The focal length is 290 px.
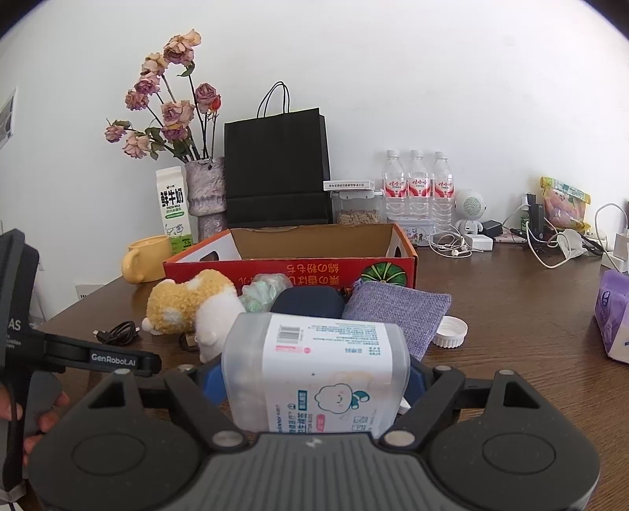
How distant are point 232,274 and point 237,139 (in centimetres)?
46.4

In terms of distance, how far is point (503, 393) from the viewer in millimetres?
70

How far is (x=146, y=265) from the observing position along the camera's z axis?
0.51 m

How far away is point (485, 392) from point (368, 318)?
0.17 meters

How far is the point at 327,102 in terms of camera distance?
66.8 centimetres

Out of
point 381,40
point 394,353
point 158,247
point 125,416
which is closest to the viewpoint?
point 125,416

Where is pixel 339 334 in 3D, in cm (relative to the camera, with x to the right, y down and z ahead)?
(1.0, 2.0, 11.7)

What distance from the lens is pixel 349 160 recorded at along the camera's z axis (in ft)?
2.35

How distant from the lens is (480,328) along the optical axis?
0.29m

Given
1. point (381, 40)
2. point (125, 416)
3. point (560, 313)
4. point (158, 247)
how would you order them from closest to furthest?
point (125, 416) → point (560, 313) → point (158, 247) → point (381, 40)

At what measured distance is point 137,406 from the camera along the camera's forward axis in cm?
6.3

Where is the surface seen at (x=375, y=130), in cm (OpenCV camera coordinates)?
(15.8, -39.9, 67.6)

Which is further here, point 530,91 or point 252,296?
point 530,91

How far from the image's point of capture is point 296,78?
0.65 metres

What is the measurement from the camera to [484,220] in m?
0.70

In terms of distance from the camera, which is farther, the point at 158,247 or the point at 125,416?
the point at 158,247

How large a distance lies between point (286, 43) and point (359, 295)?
77.5 cm

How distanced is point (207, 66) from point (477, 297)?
3.039 ft

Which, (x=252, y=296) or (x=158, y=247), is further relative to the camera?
(x=158, y=247)

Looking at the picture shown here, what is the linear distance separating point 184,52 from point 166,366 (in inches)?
22.79

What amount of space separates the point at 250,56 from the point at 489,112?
0.69 metres

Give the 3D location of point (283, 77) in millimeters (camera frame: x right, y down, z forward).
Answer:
(-87, -569, 656)

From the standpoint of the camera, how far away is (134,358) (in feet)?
0.60
